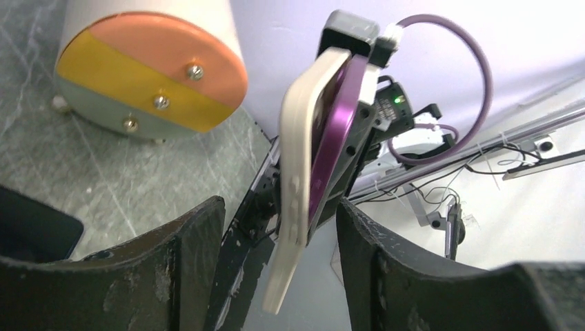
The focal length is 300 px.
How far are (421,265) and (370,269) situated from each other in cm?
1.6

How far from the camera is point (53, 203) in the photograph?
1.238ft

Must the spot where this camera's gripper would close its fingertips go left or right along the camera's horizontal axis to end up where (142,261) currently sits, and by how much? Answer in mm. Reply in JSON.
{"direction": "left", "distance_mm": 29}

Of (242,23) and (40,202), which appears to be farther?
(242,23)

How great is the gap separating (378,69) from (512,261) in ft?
4.687

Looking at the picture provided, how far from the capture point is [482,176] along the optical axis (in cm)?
104.0

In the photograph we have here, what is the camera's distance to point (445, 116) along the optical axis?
82.9 centimetres

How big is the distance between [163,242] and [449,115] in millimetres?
896

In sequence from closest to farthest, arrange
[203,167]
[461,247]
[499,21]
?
[203,167] → [499,21] → [461,247]

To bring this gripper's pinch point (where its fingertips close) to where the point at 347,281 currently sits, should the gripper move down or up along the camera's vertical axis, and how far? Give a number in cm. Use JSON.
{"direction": "down", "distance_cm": 2.7}

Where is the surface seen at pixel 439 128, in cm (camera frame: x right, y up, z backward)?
(25.0, 6.5, -50.0)

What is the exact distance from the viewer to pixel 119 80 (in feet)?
1.220

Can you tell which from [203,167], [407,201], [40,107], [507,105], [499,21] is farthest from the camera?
[407,201]

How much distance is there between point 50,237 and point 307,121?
0.399m

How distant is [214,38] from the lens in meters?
0.362

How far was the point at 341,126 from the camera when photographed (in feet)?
0.337

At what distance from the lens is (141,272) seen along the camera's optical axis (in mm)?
67

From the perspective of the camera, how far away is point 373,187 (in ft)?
3.036

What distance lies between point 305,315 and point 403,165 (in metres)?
0.408

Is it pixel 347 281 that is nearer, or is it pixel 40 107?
pixel 347 281

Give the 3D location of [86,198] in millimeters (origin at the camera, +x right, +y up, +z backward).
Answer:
(-287, -43, -412)

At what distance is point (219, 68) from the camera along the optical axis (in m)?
0.394

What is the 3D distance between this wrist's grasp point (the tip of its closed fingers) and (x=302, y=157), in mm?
49

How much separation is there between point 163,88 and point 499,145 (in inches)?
31.31

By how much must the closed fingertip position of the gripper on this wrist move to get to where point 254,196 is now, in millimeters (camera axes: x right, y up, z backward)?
(-81, -52, -556)

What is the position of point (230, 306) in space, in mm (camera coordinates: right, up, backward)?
(-109, -248, -528)

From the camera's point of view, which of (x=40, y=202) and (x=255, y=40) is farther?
(x=255, y=40)
